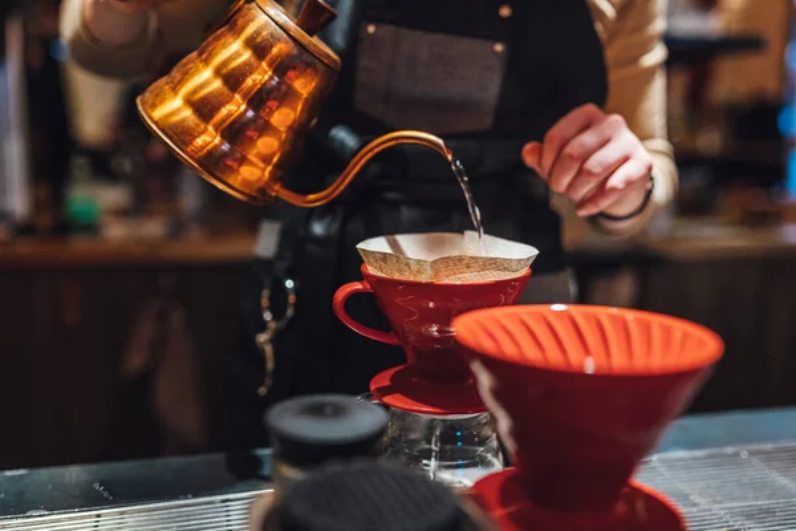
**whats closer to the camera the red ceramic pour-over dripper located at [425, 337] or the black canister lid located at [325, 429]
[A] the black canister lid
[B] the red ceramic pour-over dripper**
[A]

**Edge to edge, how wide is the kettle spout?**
1.1 cm

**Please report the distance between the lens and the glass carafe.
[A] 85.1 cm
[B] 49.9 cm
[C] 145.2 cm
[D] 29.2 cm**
[A]

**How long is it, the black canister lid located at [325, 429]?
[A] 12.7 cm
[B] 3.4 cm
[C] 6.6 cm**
[C]

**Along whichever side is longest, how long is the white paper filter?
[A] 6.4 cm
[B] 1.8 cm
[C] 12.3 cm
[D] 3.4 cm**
[C]

